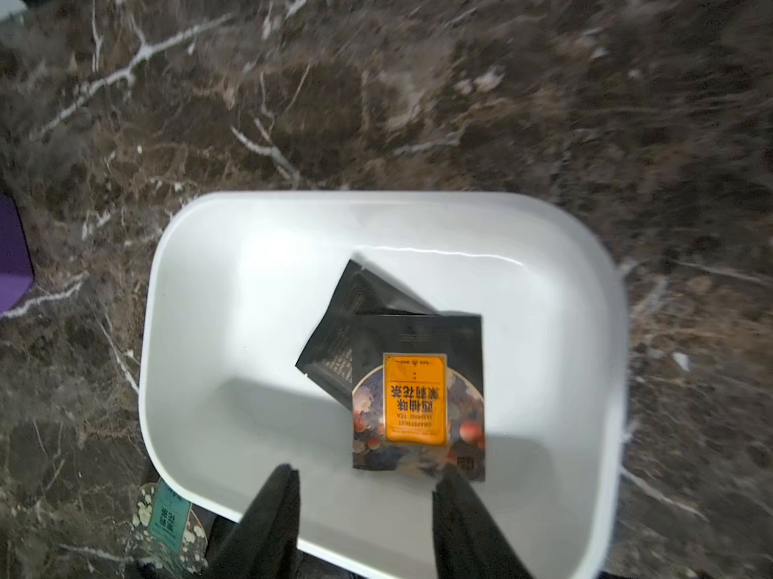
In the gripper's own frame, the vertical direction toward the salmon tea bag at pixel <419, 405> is down.
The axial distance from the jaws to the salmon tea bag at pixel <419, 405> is 8.5 cm.
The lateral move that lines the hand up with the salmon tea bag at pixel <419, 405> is 3.2 cm to the right.
